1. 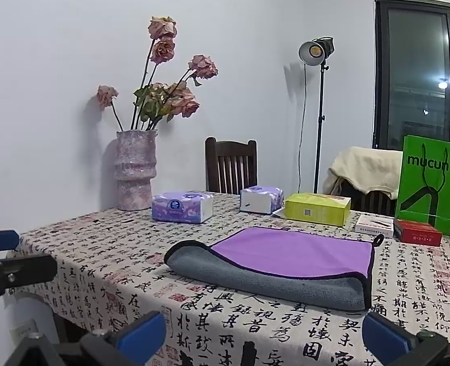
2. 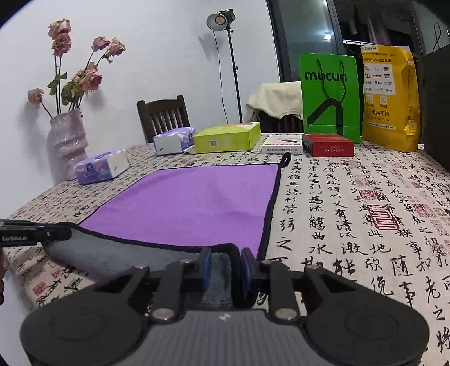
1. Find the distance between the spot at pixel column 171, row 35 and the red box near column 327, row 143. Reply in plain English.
The distance separating the spot at pixel column 171, row 35 and the red box near column 327, row 143 is roughly 1.42 m.
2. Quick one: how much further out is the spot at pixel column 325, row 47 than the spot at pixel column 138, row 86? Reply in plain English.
The spot at pixel column 325, row 47 is more remote from the camera than the spot at pixel column 138, row 86 by 0.50 m.
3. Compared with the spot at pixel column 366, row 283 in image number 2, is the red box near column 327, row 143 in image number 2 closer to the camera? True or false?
False
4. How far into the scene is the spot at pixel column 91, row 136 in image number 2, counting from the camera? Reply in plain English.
The range from the camera to the spot at pixel column 91, row 136 in image number 2 is 0.75 m.
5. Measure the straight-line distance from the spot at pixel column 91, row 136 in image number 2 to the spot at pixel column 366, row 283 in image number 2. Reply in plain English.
As the crow flies, the spot at pixel column 91, row 136 in image number 2 to the spot at pixel column 366, row 283 in image number 2 is 1.01 m.
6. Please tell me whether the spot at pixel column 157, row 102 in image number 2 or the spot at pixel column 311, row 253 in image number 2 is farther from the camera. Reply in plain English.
Of the spot at pixel column 157, row 102 in image number 2 and the spot at pixel column 311, row 253 in image number 2, the more distant from the viewpoint is the spot at pixel column 157, row 102 in image number 2.
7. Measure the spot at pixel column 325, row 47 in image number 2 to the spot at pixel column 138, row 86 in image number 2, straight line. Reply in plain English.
The distance of the spot at pixel column 325, row 47 in image number 2 from the spot at pixel column 138, row 86 in image number 2 is about 1.79 m.
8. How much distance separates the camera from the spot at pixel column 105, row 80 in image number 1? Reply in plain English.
In camera coordinates, the spot at pixel column 105, row 80 in image number 1 has a depth of 0.88 m.
